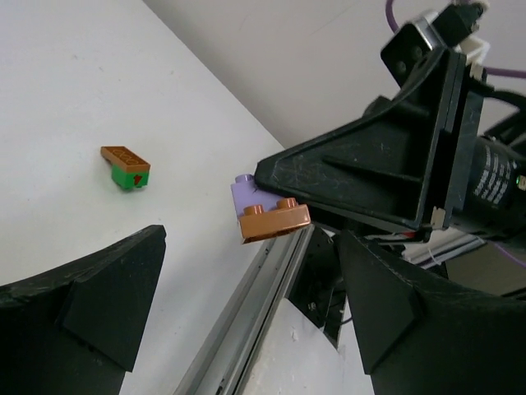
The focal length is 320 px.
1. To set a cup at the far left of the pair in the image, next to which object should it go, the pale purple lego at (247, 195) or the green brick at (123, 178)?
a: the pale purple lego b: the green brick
b
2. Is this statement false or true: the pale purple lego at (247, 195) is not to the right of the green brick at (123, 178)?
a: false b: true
a
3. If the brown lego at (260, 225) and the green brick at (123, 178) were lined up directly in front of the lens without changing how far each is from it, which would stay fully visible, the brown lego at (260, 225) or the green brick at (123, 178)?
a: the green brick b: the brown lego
b
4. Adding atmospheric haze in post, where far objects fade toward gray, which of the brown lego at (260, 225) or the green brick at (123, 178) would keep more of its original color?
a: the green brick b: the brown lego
b
